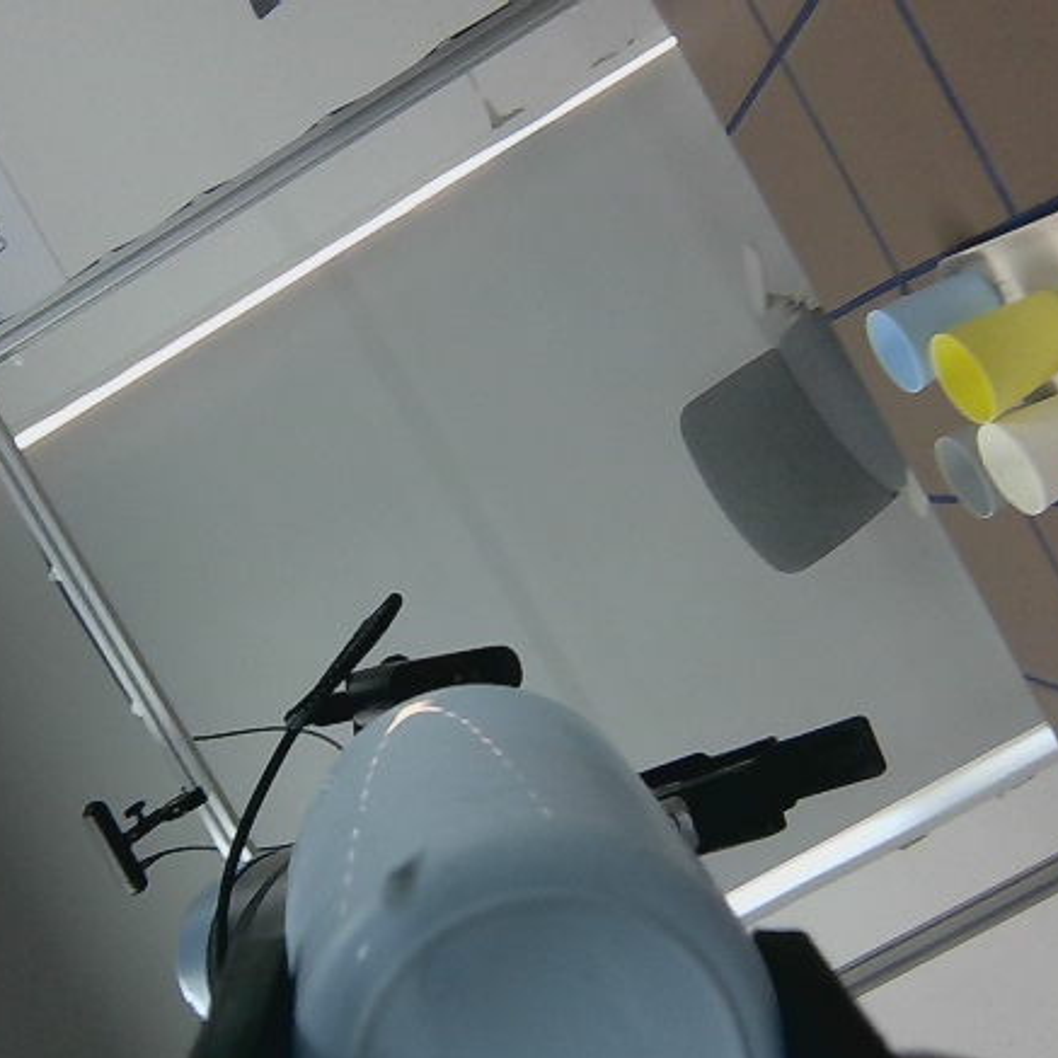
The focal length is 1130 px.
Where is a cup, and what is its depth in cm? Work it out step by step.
Location: (998, 357)
Endpoints: (993, 313), (1032, 391)
Apparent size = √((1032 − 993)² + (391 − 313)²) = 87 px
Actual size ≈ 6.3 cm
Distance = focal length × actual size / apparent size = 1130 × 6.3 / 87 = 81.8 cm
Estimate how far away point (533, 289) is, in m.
2.483
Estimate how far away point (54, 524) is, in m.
1.386
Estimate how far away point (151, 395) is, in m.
2.597
